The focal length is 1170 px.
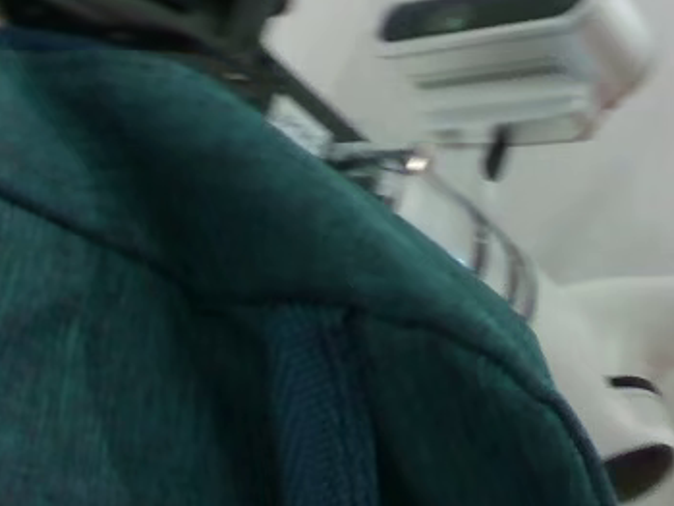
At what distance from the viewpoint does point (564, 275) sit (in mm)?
1471

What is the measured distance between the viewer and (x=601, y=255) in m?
1.467

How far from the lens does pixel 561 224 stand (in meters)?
1.466

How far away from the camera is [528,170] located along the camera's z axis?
1.464m

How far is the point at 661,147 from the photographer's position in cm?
145.7

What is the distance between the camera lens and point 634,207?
1.462m

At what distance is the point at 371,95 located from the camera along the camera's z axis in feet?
4.796
